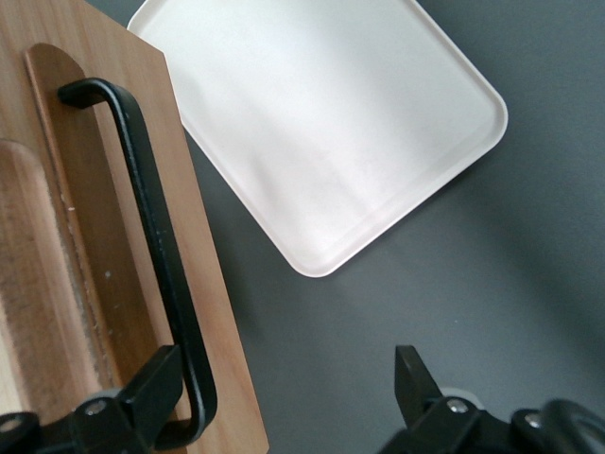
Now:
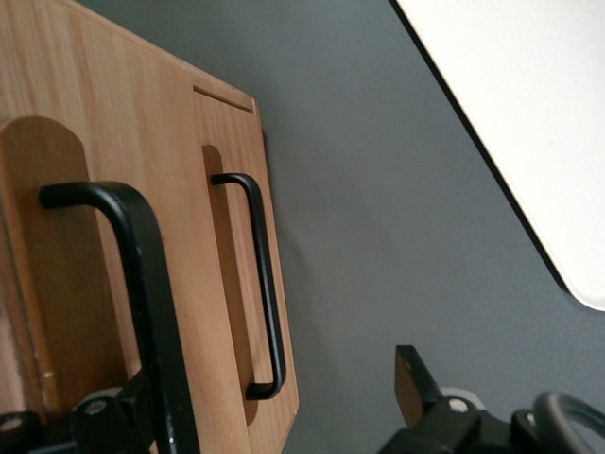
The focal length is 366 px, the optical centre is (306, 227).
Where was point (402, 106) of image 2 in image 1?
hidden
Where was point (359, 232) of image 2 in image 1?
hidden
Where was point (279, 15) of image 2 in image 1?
hidden
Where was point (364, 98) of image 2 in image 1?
hidden
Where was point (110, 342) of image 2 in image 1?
moved
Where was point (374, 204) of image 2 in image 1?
hidden
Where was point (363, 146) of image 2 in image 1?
hidden
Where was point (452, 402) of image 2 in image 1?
on the gripper
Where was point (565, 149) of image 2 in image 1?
[270, 155]
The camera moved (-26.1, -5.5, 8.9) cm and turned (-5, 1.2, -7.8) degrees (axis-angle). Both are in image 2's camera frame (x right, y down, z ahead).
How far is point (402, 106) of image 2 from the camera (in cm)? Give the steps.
Match in image 1: hidden, so can't triangulate
Depth ≈ 34.0 cm
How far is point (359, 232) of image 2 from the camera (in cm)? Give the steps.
Match in image 1: hidden, so can't triangulate
Depth ≈ 36.7 cm
